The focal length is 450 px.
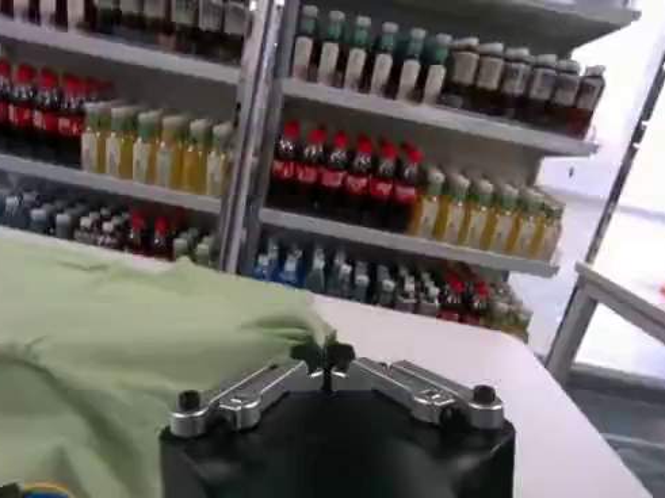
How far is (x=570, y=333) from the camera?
1202mm

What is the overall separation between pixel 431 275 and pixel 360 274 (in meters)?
0.260

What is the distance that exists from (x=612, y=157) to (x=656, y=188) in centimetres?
29.1

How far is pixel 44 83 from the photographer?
1246 millimetres

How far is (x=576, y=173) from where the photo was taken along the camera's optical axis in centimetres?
183.0

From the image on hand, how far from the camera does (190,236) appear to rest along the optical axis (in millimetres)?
1390

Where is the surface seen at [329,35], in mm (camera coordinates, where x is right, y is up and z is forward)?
(-8, 580, 1230)

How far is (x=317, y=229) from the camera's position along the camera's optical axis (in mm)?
1289

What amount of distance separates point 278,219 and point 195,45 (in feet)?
1.770

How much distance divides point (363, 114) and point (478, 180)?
1.448 feet

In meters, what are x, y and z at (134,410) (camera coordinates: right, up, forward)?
(-0.135, -0.110, 0.297)

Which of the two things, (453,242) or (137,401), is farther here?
(453,242)

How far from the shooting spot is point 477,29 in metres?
1.465

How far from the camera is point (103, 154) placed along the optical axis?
125.8 cm

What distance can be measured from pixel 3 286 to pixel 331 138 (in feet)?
3.696

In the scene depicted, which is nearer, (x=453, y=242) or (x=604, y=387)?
(x=453, y=242)

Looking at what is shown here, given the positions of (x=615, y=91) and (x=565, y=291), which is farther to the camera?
(x=565, y=291)

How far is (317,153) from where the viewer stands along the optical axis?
1.280 metres

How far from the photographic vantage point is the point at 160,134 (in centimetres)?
127.0

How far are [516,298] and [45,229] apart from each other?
1.487m

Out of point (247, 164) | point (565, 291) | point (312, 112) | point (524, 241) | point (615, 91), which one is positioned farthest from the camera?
point (565, 291)

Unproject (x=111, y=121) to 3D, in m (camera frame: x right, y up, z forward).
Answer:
(-0.628, 0.364, 1.248)

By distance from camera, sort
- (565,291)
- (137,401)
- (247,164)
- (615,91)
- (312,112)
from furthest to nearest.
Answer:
(565,291) → (615,91) → (312,112) → (247,164) → (137,401)
